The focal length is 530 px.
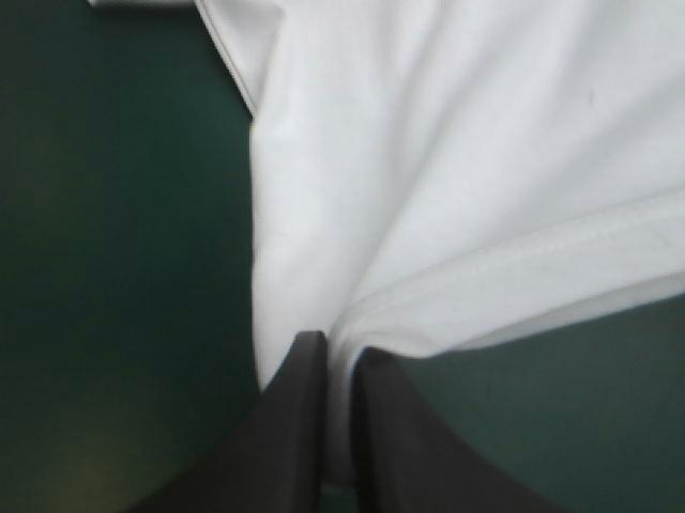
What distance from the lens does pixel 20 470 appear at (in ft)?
0.725

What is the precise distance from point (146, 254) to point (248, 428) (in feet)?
0.608

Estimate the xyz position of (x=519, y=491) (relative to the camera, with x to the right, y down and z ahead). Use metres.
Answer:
(0.021, 0.031, 0.062)

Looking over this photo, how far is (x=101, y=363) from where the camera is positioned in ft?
0.766

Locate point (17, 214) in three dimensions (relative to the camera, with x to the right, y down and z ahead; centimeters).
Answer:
(-15.1, -0.8, 25.2)

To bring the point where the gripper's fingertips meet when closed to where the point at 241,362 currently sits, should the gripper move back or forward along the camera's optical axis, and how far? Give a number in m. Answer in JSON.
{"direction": "forward", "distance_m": 0.113}

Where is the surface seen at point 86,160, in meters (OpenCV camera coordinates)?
(-0.122, -0.034, 0.258)

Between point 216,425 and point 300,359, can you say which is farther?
point 216,425

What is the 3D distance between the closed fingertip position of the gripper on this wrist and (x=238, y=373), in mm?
125

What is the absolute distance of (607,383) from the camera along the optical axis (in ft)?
0.757

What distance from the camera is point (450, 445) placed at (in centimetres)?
7.4

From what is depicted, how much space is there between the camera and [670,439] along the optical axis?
0.225 metres

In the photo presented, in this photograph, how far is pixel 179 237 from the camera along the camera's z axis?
9.79 inches

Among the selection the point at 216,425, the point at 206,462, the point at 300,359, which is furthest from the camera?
the point at 216,425

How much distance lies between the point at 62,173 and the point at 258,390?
14.0 centimetres

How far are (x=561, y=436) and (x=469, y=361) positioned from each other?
47 mm

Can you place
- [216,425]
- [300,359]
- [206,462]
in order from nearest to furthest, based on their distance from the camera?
1. [206,462]
2. [300,359]
3. [216,425]

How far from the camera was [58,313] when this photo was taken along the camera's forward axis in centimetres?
23.9

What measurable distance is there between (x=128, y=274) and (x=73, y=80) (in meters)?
0.106

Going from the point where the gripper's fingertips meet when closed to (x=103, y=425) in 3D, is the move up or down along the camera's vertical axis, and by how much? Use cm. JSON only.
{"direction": "down", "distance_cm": 5.2}

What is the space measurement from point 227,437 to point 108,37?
10.17 inches

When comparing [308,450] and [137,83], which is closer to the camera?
[308,450]

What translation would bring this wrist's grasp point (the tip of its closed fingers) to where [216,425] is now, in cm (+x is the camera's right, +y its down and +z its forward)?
(-5.3, 5.2, 10.6)

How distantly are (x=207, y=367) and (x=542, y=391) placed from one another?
0.146 m

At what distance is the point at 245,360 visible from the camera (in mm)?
234

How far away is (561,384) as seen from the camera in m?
0.231
